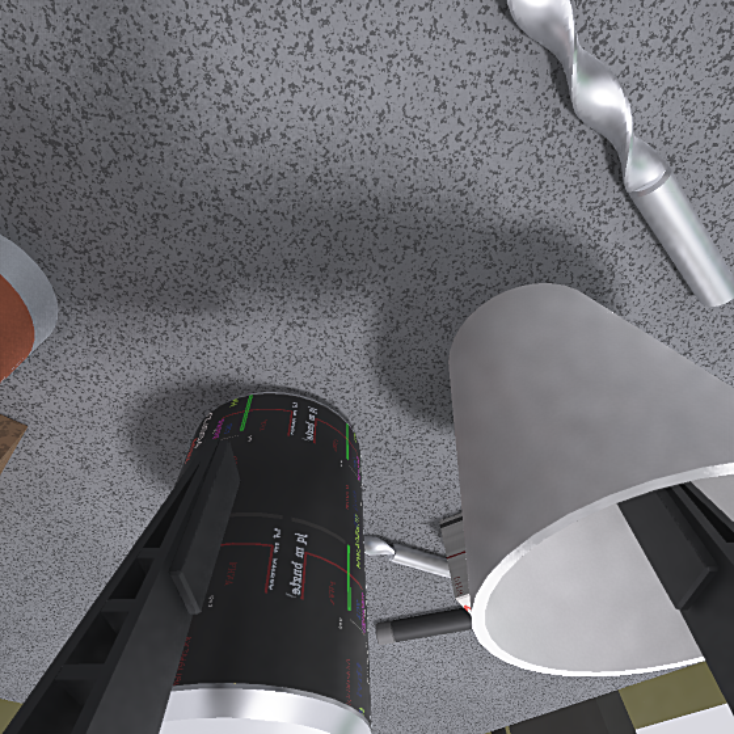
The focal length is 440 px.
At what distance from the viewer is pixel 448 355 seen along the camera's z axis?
17.7 cm

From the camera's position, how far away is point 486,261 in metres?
0.154

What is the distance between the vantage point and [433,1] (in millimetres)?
113

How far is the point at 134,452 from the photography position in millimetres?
201

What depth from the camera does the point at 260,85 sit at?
0.121 meters

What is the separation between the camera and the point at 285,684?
0.100m

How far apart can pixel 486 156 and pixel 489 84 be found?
0.061 ft

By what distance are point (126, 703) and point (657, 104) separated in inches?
7.16

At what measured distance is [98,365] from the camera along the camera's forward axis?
17.2 centimetres

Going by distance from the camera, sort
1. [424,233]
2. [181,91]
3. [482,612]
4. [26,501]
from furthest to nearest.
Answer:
[26,501], [424,233], [181,91], [482,612]

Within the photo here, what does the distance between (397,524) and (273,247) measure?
0.536ft

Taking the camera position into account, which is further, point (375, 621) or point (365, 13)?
point (375, 621)

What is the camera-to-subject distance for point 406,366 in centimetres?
17.9

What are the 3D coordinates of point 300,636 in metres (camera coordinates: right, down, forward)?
(-0.016, 0.066, 0.109)

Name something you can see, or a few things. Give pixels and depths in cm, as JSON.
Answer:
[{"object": "can", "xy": [281, 581], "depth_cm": 11.7}, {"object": "cup", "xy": [564, 456], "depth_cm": 8.9}, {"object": "marker", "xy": [424, 625], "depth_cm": 29.0}]

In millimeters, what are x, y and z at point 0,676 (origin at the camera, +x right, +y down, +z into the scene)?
(-272, 231, 329)

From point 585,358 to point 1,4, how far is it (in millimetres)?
169

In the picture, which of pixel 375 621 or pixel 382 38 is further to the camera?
pixel 375 621
